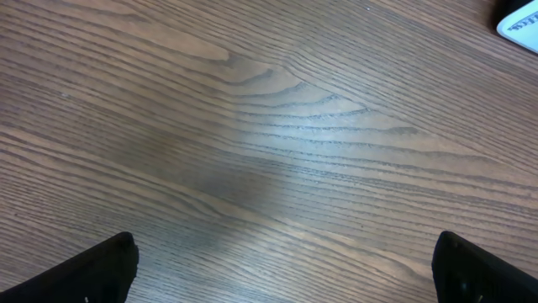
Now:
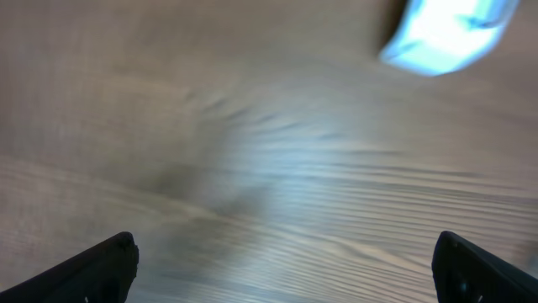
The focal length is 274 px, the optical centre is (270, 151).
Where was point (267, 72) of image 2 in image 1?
[333, 39]
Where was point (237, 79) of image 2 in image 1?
[292, 45]
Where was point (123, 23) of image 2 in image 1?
out of view
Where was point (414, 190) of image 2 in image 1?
[494, 208]
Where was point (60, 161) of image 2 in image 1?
[64, 133]
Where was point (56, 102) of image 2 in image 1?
[58, 56]
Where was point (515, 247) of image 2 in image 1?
out of view
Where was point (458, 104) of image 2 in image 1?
out of view
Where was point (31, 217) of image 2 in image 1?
[30, 199]
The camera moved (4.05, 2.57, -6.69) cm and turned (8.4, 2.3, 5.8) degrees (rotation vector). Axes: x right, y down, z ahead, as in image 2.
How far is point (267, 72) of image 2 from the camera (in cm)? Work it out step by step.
In image 1: (333, 39)
Lens distortion: small
Without the rotation = (333, 39) rotated by (-8.4, -2.3, -5.8) degrees = (310, 79)
Disparity in x = 310 - 267 = 43 px
Pixels from centre = 310 - 270 = 40 px
Depth = (focal length * move right - pixels from centre * move ahead) / disparity = (274 * 4.05 - 40 * (-6.69)) / 43 = (1109.7 - (-267.6)) / 43 = 1377.3 / 43 = 32.0 cm
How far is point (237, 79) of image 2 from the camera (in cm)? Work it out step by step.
In image 1: (292, 45)
Lens distortion: small
Without the rotation = (292, 45) rotated by (-8.4, -2.3, -5.8) degrees = (272, 88)
Disparity in x = 272 - 237 = 35 px
Pixels from centre = 272 - 270 = 2 px
Depth = (focal length * move right - pixels from centre * move ahead) / disparity = (274 * 4.05 - 2 * (-6.69)) / 35 = (1109.7 - (-13.38)) / 35 = 1123.08 / 35 = 32.1 cm
